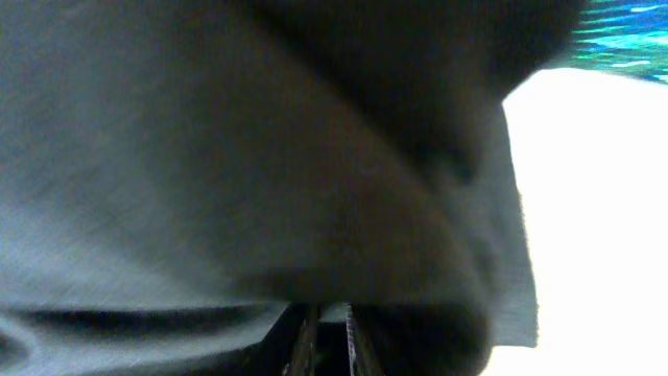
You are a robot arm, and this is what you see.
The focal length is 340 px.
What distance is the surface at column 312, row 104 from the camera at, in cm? 8.6 centimetres
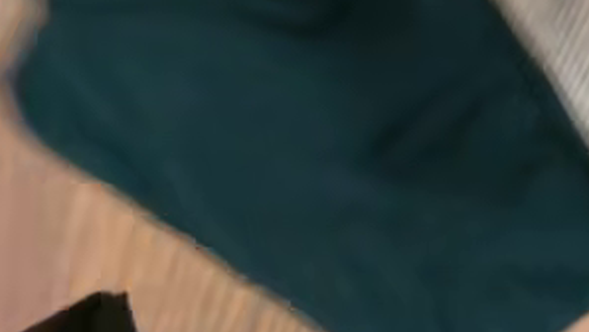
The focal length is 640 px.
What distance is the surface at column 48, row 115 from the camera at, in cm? 24.2 centimetres
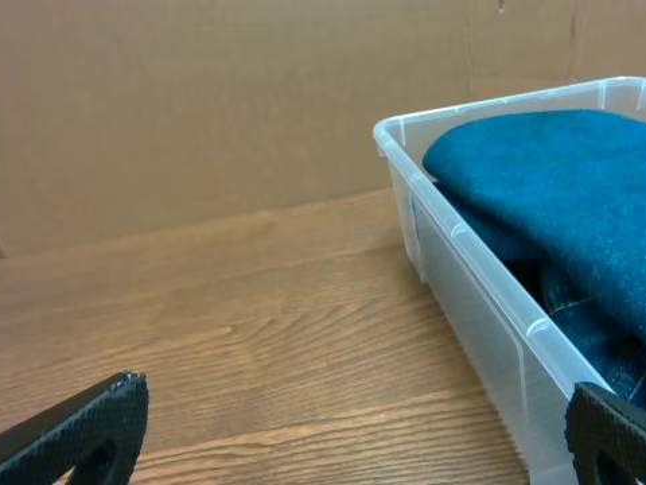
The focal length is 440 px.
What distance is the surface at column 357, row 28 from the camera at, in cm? 52.9 centimetres
